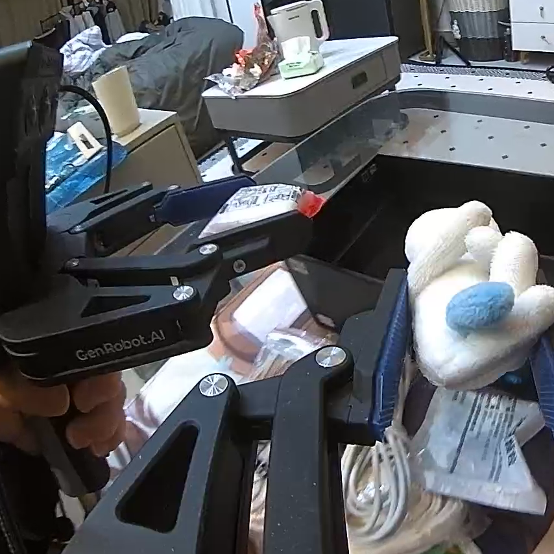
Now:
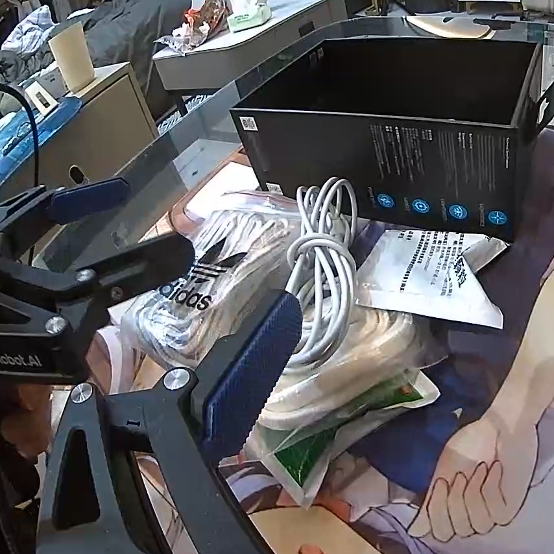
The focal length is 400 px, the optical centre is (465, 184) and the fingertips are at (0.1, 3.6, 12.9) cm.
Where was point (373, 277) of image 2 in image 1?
[428, 449]
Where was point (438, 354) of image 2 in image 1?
[483, 525]
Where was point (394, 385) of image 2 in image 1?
[443, 547]
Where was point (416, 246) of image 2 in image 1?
[469, 411]
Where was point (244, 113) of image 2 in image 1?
[300, 261]
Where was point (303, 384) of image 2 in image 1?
out of view
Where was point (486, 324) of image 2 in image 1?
[530, 511]
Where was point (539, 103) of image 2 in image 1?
out of view
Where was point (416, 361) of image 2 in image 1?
[463, 535]
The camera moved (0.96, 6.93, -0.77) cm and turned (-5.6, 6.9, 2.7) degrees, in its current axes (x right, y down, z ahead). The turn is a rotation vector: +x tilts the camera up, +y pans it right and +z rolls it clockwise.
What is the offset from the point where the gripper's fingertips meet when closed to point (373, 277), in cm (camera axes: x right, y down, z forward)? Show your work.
In image 1: (428, 449)
Lens distortion: too large to triangulate
Depth ≈ 17.3 cm
Right of the camera ≈ -4.2 cm
Down from the camera ≈ 4.2 cm
Offset = (right, down, depth) − fingertips = (-4.2, 4.2, 17.3) − (0.1, 3.6, 12.9) = (-4.3, 0.6, 4.4) cm
Between the fingers? no
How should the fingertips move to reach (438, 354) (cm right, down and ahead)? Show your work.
In image 1: (483, 525)
Lens distortion: too large to triangulate
Depth ≈ 15.3 cm
Right of the camera ≈ -1.1 cm
Down from the camera ≈ 7.0 cm
Offset = (right, down, depth) − fingertips = (-1.1, 7.0, 15.3) − (0.1, 3.6, 12.9) = (-1.2, 3.4, 2.4) cm
Between the fingers? no
